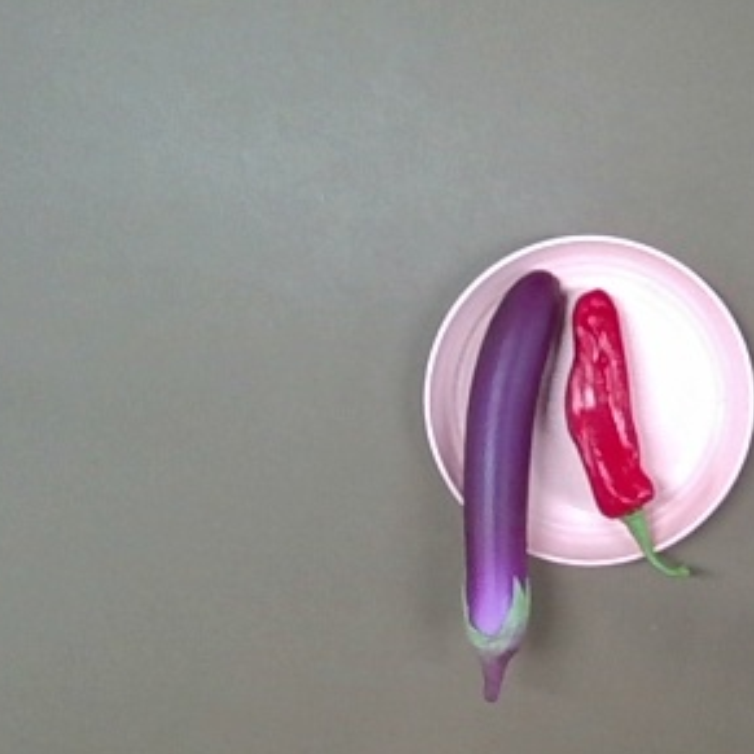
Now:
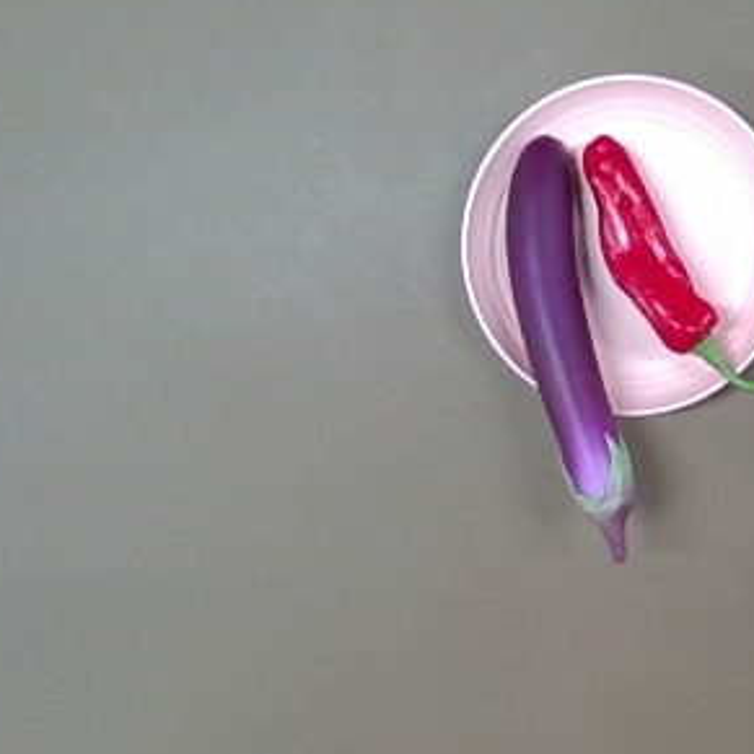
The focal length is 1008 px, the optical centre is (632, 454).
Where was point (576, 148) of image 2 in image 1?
[571, 292]
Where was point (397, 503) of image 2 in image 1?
[290, 567]
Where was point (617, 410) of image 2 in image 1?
[533, 550]
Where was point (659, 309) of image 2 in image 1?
[602, 472]
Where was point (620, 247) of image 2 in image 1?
[583, 403]
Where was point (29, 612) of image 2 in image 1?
out of view
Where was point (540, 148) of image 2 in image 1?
[537, 281]
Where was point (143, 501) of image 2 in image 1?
[31, 486]
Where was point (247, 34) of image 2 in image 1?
[288, 76]
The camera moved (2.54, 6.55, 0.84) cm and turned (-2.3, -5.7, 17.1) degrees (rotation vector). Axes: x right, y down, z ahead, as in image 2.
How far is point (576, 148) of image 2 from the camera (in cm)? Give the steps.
Same point in image 1: (571, 292)
Lens distortion: small
Without the rotation = (571, 292) rotated by (2.3, 5.7, -17.1) degrees = (619, 262)
Shift in y = 262 - 148 = 114 px
Pixels from centre = 262 - 454 = -192 px
Depth = (focal length * move down - pixels from centre * move ahead) / shift = (1008 * 6.55 - (-192) * 0.84) / 114 = (6602.4 - (-161.28)) / 114 = 6763.68 / 114 = 59.3 cm
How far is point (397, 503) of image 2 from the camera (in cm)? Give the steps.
Same point in image 1: (290, 567)
Lens distortion: small
Without the rotation = (290, 567) rotated by (2.3, 5.7, -17.1) degrees = (439, 602)
Shift in y = 602 - 503 = 99 px
Pixels from centre = 602 - 454 = 148 px
Depth = (focal length * move down - pixels from centre * move ahead) / shift = (1008 * 6.55 - 148 * 0.84) / 99 = (6602.4 - 124.32) / 99 = 6478.08 / 99 = 65.4 cm
